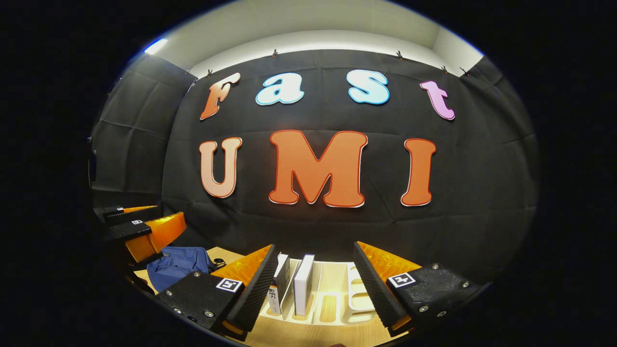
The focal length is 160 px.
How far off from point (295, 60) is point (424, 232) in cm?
114.1

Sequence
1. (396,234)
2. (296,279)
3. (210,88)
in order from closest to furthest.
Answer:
1. (296,279)
2. (396,234)
3. (210,88)

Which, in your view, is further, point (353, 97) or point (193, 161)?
point (193, 161)

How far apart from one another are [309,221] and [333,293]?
344 millimetres

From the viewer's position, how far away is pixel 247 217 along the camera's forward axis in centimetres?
63.1

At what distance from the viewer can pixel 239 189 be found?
0.618m

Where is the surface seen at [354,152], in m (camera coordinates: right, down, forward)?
(0.154, -0.102, 0.525)

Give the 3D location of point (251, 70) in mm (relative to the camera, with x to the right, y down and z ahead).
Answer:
(-335, -690, 620)

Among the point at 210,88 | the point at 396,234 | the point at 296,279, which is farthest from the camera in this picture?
the point at 210,88

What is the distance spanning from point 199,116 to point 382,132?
0.943 metres

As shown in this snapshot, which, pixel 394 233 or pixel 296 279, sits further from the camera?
pixel 394 233

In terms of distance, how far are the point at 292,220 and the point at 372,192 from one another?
0.332 m

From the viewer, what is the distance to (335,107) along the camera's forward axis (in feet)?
1.783

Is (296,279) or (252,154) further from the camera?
(252,154)

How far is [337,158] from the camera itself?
0.536 m

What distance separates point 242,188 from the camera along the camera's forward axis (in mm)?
615

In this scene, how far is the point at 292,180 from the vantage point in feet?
1.870

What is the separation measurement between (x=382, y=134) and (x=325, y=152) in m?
0.233

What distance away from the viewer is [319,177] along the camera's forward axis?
0.551 m

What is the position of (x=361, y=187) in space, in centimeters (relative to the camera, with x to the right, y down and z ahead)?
(18.4, 4.2, 53.6)

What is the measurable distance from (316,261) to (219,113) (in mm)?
873

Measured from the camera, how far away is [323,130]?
547 mm

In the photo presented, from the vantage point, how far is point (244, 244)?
0.661 m
